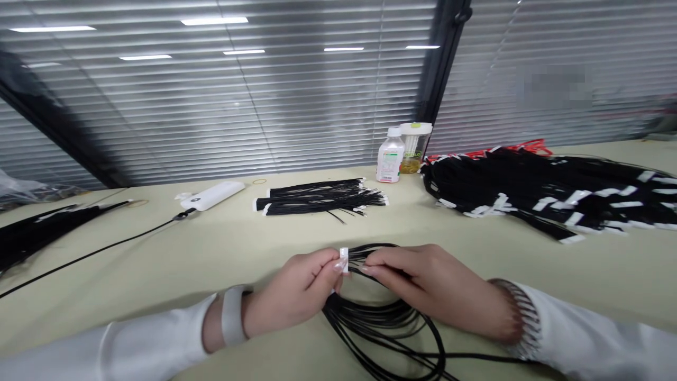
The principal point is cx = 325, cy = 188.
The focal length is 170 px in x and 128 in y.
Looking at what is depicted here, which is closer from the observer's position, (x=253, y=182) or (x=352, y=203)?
(x=352, y=203)

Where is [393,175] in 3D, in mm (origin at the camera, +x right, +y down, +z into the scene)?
(181, -47, 465)

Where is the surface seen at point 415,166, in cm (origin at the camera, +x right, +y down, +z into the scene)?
(27.5, -9.2, 53.4)

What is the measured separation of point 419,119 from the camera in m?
0.558

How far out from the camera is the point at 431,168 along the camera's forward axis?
47.6 cm

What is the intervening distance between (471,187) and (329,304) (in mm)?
403

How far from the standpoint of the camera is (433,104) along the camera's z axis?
0.519 meters

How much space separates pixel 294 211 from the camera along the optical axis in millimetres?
379

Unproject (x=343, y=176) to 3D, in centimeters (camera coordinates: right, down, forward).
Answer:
(5.6, -5.6, 57.4)

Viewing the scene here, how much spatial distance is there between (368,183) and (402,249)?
1.131ft

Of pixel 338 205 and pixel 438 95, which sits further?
pixel 438 95

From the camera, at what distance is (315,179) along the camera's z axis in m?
0.559

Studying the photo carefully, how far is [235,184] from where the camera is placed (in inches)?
19.85

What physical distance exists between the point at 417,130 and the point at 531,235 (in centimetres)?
35.4

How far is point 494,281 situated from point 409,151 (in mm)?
432

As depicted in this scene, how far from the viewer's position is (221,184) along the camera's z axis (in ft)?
1.628

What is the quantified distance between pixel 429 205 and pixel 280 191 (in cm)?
36.2

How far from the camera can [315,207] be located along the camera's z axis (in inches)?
15.04

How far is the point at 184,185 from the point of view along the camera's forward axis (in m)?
0.671

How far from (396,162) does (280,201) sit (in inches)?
12.39
